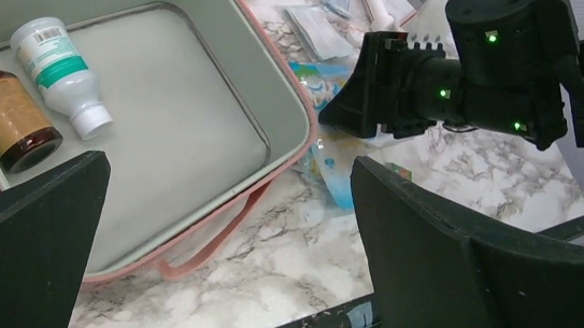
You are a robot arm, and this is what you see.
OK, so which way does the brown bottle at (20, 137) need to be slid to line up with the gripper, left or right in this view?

Right.

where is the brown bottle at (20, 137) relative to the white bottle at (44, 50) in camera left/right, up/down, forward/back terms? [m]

0.001 m left, 0.067 m down and 0.033 m back.

